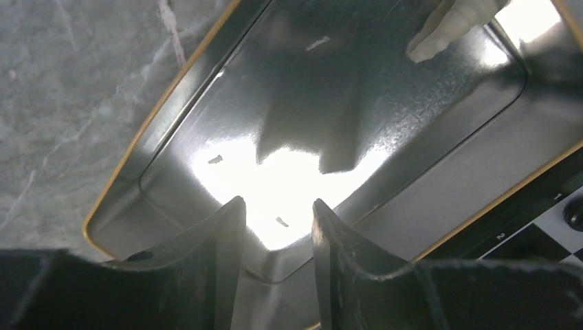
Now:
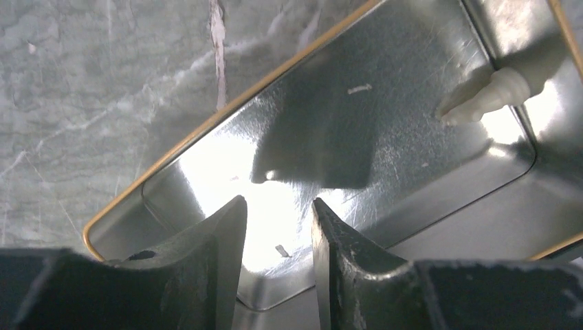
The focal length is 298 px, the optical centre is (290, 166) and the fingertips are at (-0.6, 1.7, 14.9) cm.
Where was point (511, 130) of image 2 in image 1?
[491, 50]
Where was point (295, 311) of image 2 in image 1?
[309, 276]
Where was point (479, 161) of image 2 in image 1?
[463, 93]
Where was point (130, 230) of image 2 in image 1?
[132, 223]
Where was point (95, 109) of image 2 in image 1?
[81, 119]
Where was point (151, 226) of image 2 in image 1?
[156, 217]
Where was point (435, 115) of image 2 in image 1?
[405, 54]
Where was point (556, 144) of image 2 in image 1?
[544, 55]
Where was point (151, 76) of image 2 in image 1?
[121, 77]
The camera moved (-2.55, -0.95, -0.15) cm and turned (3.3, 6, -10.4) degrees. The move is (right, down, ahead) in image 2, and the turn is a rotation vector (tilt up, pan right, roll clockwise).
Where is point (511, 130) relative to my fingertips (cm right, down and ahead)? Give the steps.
Match in image 1: (491, 50)
Lens distortion: small
Without the rotation = (491, 50) rotated by (-3.3, -6, 10.4) degrees = (460, 108)
Parallax in x = 460 - 511 = -51 px
Pixels from centre = 460 - 290 = 170 px
Depth = (focal length * move right - pixels from centre * move ahead) / parallax = (298 * (-2.55) - 170 * (-0.15)) / (-51) = (-759.9 - (-25.5)) / (-51) = -734.4 / (-51) = 14.4 cm
Right of the camera = (x - centre x) * depth / focal length = (511 - 290) * 14.4 / 298 = 10.7 cm
Down from the camera = (y - centre y) * depth / focal length = (130 - 166) * 14.4 / 298 = -1.7 cm
Offset = (right, down, depth) - fingertips = (10.7, -1.7, 14.4) - (-0.6, 1.7, 14.9) = (11.3, -3.4, -0.5) cm
Between the fingers? no
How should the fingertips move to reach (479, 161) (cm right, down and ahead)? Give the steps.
Match in image 1: (463, 93)
Lens distortion: small
Without the rotation = (463, 93) rotated by (-3.3, -6, 10.4) degrees = (430, 142)
Parallax in x = 430 - 479 = -49 px
Pixels from centre = 430 - 290 = 140 px
Depth = (focal length * move right - pixels from centre * move ahead) / parallax = (298 * (-2.55) - 140 * (-0.15)) / (-49) = (-759.9 - (-21)) / (-49) = -738.9 / (-49) = 15.1 cm
Right of the camera = (x - centre x) * depth / focal length = (479 - 290) * 15.1 / 298 = 9.6 cm
Down from the camera = (y - centre y) * depth / focal length = (161 - 166) * 15.1 / 298 = -0.3 cm
Offset = (right, down, depth) - fingertips = (9.6, -0.3, 15.1) - (-0.6, 1.7, 14.9) = (10.2, -2.0, 0.2) cm
Between the fingers? no
